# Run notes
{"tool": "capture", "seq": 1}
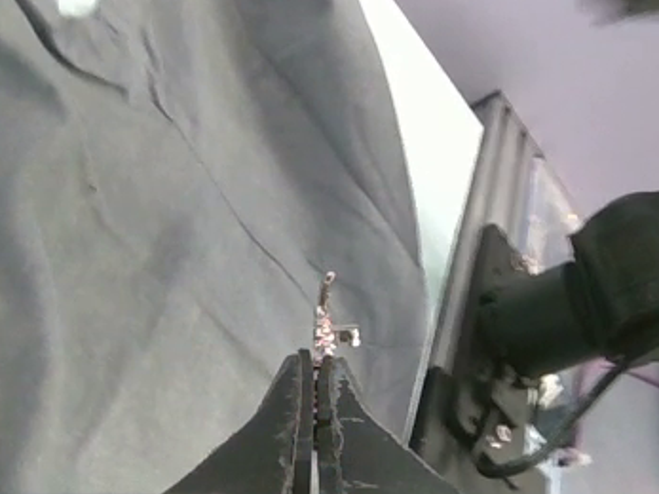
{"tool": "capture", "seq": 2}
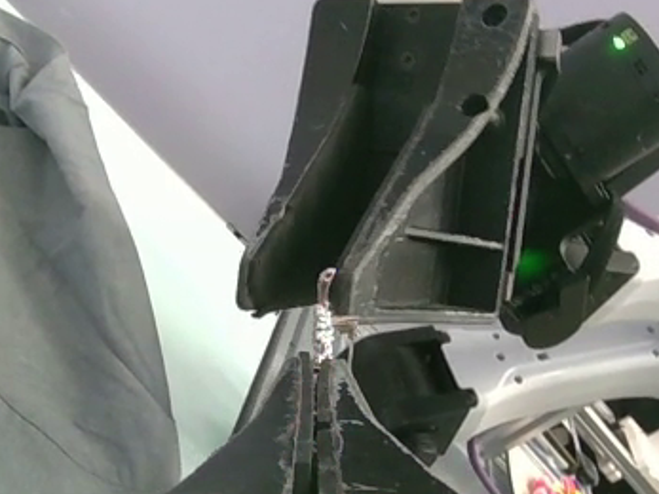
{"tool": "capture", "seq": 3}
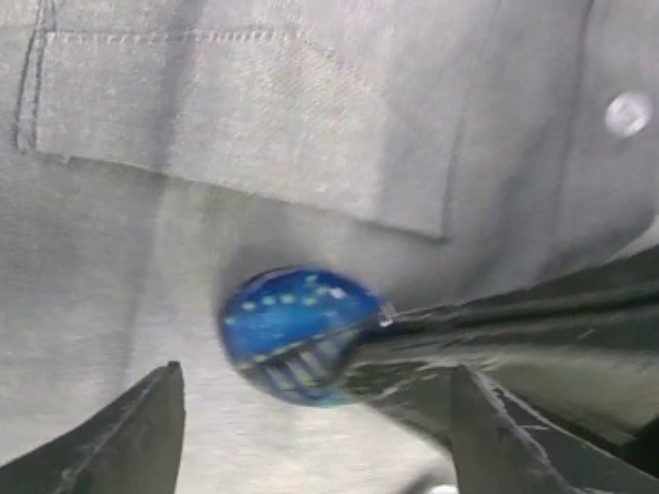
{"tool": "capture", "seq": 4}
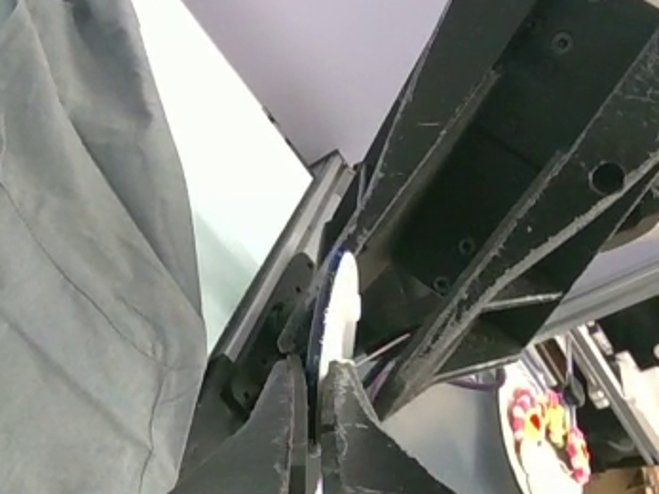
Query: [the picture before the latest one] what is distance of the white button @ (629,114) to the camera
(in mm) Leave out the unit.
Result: 231
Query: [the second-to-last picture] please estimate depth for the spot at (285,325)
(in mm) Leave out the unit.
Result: 165
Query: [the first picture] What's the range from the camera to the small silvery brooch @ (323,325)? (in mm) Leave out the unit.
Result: 161
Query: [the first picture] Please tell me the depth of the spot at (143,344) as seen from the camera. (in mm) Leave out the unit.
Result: 260
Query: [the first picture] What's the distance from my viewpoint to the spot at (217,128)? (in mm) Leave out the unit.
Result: 345
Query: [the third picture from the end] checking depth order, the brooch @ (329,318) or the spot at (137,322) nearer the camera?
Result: brooch @ (329,318)
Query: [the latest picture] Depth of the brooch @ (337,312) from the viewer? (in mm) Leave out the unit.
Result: 144
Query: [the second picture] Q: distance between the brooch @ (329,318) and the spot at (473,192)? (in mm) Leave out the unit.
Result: 82
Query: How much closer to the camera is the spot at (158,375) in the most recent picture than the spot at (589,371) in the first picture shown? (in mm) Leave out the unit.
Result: 114
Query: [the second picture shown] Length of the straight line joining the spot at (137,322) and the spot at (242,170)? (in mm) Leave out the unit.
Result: 356
